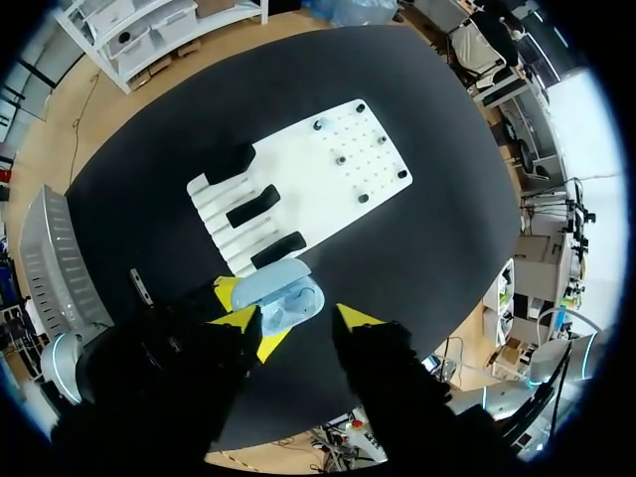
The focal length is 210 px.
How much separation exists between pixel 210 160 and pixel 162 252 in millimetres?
146

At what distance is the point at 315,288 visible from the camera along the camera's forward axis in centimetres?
11.9

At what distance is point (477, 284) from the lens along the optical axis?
329mm

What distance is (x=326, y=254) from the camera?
279 millimetres

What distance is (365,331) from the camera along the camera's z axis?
0.260 feet

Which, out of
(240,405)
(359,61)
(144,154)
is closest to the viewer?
(144,154)

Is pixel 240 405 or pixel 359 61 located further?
pixel 359 61

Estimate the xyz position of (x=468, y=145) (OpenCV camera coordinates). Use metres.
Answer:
(0.353, -0.187, 0.324)

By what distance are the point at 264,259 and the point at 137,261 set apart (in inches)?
8.01

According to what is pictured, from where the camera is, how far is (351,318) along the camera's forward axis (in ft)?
0.29

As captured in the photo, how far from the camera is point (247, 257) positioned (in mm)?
258

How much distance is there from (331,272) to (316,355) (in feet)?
0.44

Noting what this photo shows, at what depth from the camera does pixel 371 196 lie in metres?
0.28

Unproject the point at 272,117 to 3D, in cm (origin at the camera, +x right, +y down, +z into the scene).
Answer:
(-4.6, -16.3, 26.6)

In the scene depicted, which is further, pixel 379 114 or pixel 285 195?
pixel 379 114

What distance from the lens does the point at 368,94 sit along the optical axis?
28.7cm

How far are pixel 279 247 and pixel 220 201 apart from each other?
0.10 meters

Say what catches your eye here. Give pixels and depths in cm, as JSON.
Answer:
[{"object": "case", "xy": [280, 299], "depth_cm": 11.6}]
